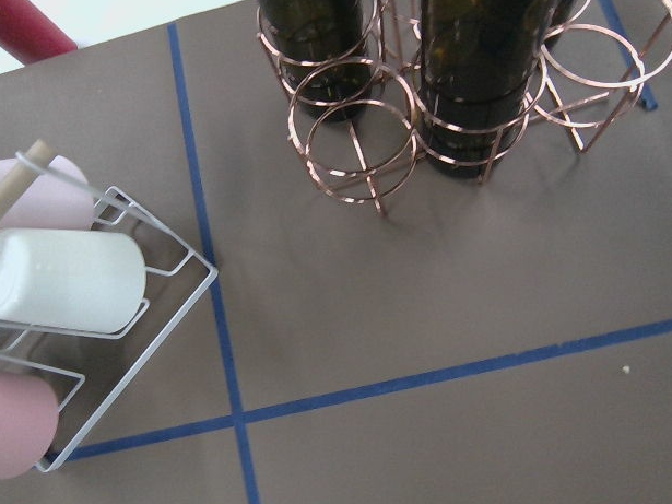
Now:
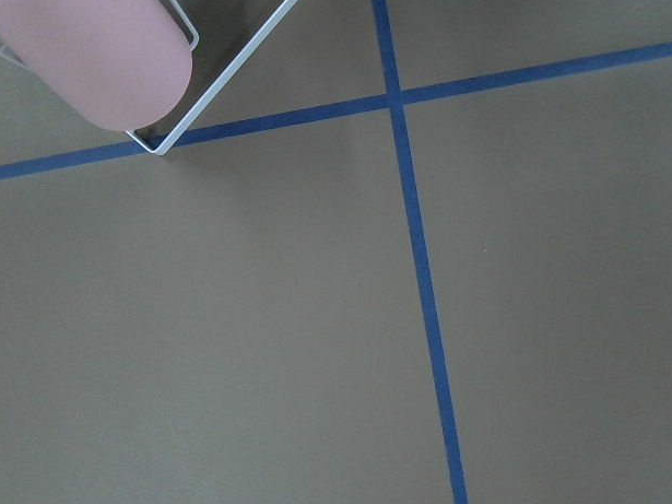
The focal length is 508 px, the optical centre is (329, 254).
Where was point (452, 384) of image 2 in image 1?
out of view
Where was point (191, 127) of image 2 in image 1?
[81, 444]
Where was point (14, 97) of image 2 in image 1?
out of view
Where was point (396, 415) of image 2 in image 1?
out of view
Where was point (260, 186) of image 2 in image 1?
[131, 496]
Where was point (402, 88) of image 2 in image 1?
[244, 409]
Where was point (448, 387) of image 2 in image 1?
out of view
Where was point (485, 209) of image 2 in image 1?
out of view
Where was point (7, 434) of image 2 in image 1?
out of view
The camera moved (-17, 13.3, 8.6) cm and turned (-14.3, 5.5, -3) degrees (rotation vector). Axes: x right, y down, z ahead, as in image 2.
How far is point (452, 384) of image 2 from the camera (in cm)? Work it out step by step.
Match in image 1: out of view, so can't triangulate
Estimated depth ≈ 36.4 cm
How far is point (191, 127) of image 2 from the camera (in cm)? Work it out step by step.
Match in image 1: (81, 444)
Lens distortion: small
With the camera's turn undone = (81, 444) rotated by (14.3, -5.5, 3) degrees = (27, 301)
Disparity in y = 301 - 127 = 174 px
Pixels from centre = 301 - 254 = 47 px
Depth = (focal length * move down - pixels from centre * move ahead) / disparity = (508 * 13.3 - 47 * 8.6) / 174 = (6756.4 - 404.2) / 174 = 6352.2 / 174 = 36.5 cm
